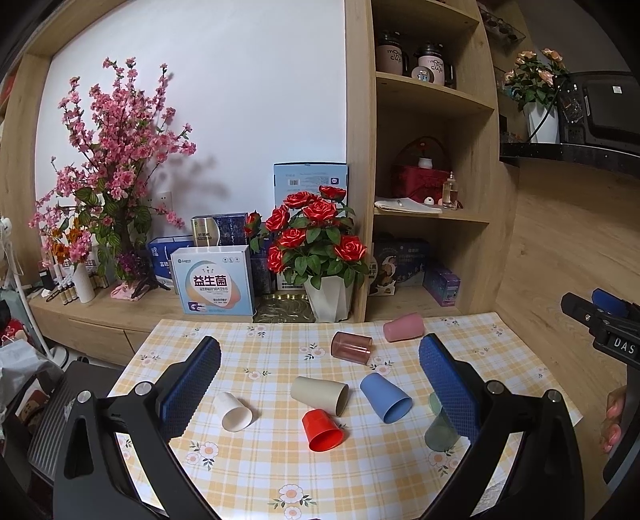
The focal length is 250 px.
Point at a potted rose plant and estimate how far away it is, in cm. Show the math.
Position in the image: (316, 251)
Edges: (273, 271), (360, 242)
Span in the image = sqrt((360 - 273)^2 + (271 - 242)^2) = 92 px
Physical span: about 24.3 cm
Depth = focal length * physical span / span in the image = 250 * 24.3 / 92 = 66.0 cm
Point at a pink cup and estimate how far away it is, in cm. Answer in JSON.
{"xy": [407, 327], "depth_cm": 63.7}
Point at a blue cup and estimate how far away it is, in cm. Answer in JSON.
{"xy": [385, 398], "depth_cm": 40.2}
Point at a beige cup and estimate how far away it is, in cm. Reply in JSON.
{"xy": [323, 394], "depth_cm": 41.8}
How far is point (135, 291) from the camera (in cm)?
87.8
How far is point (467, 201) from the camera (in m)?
0.75
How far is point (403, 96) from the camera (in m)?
0.61
